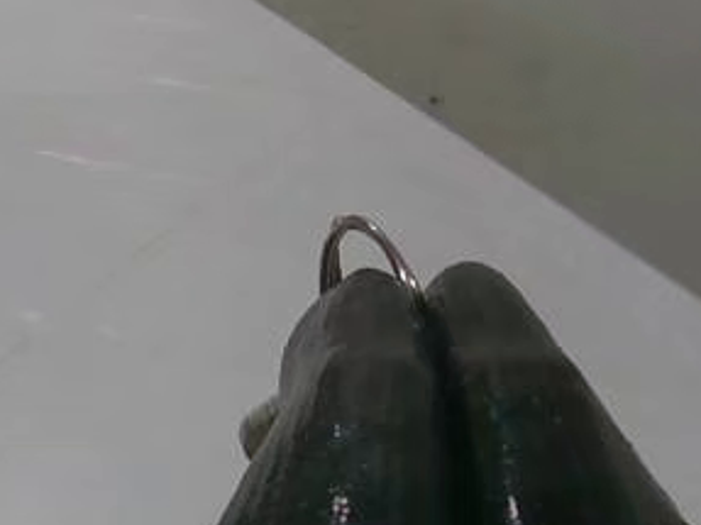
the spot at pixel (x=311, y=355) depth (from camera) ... 8.5 cm
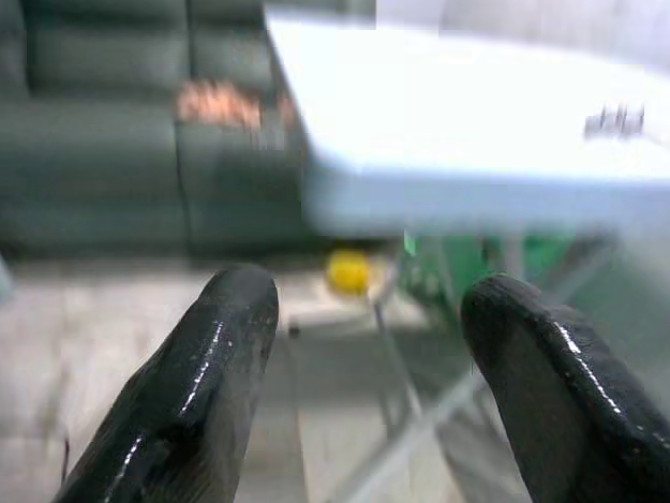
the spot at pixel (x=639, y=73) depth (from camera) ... 76.9 cm
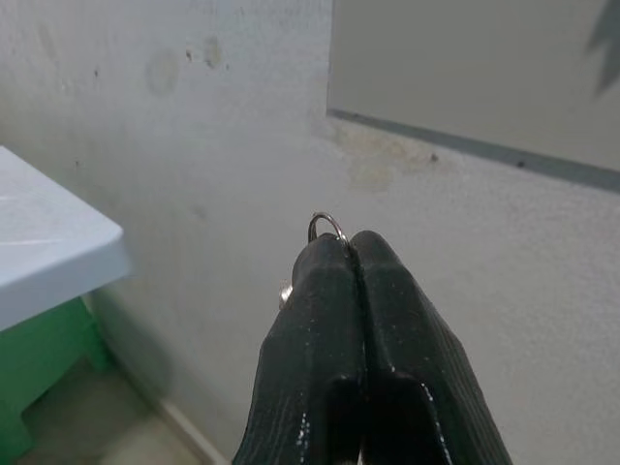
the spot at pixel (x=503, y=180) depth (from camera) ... 23.8 cm
